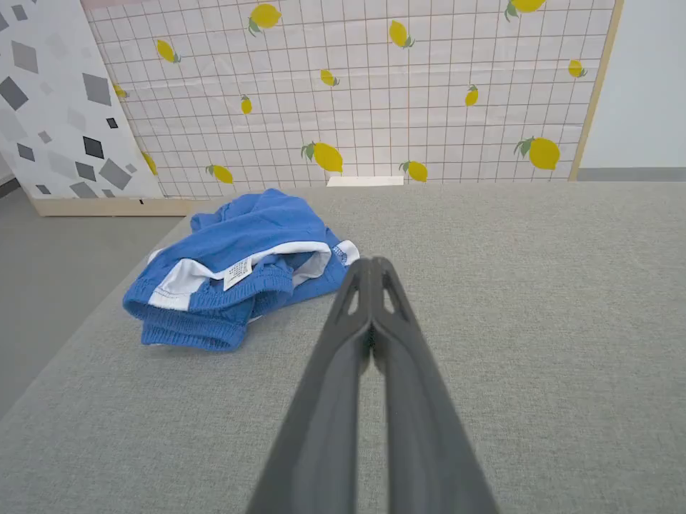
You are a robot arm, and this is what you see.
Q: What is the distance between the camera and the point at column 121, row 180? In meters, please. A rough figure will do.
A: 1.14m.
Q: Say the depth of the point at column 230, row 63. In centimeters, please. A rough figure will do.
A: 87cm.
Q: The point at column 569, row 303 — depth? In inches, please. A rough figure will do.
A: 11in.
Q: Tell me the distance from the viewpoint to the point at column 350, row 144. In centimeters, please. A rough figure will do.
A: 96cm.
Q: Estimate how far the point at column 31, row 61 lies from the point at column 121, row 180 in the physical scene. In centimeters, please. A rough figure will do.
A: 38cm.
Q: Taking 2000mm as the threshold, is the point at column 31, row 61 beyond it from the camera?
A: No.
